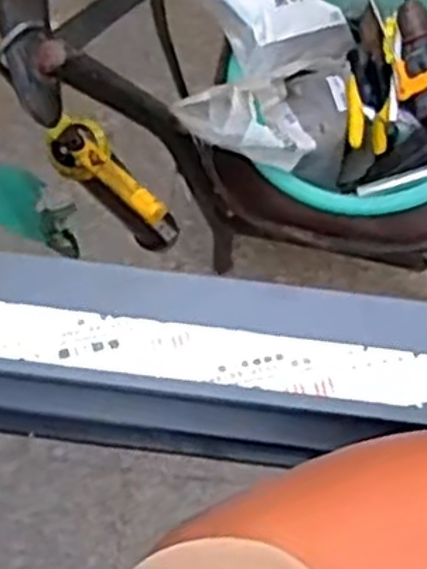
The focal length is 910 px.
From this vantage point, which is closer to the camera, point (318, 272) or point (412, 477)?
point (412, 477)

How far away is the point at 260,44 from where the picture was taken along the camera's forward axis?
1022 millimetres

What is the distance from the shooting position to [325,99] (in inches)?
41.45

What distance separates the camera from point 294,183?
1.027m

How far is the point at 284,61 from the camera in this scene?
103.8 centimetres

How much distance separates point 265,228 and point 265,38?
0.813ft

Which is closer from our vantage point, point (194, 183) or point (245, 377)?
point (245, 377)

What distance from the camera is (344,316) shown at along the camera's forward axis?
1.262 feet

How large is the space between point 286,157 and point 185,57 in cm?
73.3

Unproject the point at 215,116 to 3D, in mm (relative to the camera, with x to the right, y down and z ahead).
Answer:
(4, -185, 1010)

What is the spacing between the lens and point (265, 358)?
14.95 inches

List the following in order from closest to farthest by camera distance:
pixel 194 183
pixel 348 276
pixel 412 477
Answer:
pixel 412 477 < pixel 194 183 < pixel 348 276

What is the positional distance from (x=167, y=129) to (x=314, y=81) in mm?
202

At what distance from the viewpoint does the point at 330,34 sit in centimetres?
110.0

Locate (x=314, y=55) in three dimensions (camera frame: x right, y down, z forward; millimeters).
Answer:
(123, -276, 1092)

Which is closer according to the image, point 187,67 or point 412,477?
point 412,477

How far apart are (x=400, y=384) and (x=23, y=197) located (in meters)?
0.591

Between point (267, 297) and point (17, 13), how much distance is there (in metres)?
0.487

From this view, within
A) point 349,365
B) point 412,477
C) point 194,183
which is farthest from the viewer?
point 194,183

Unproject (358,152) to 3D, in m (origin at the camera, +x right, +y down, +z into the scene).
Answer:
(0.173, -0.157, 1.069)

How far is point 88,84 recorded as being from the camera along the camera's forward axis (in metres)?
0.823

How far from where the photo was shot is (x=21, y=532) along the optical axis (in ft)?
5.050

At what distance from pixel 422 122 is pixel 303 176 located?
0.570 feet
